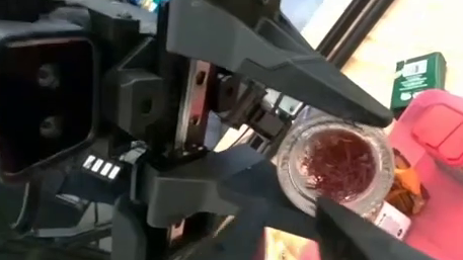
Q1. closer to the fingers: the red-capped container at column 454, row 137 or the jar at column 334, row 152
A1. The jar

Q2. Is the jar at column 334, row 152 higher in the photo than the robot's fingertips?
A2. Yes

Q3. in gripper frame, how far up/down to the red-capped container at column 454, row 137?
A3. 32 mm down

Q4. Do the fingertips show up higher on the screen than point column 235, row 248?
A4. Yes

